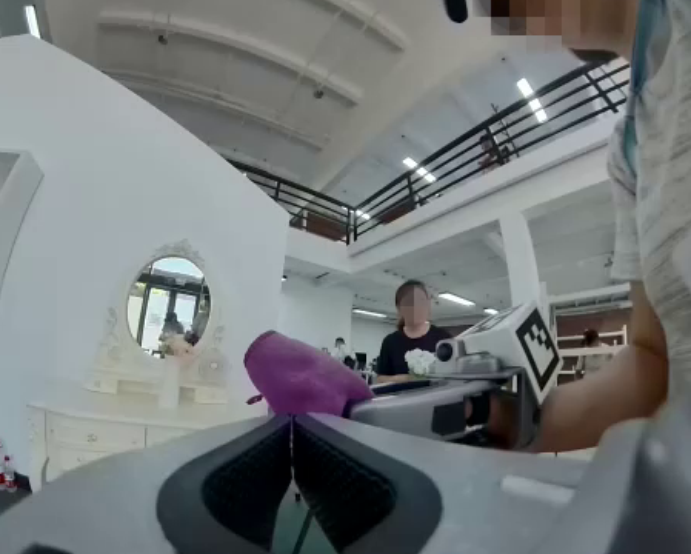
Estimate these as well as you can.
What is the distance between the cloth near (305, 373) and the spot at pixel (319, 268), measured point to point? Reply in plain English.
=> The vector from the cloth near (305, 373) to the spot at pixel (319, 268) has a length of 3.463 m.
